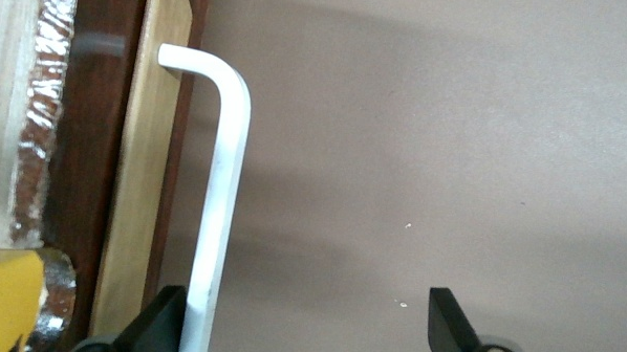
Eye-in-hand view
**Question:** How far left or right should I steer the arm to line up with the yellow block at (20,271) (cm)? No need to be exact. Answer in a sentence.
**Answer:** To be in line with the yellow block at (20,271), the fingertips should slide 8 cm to the left.

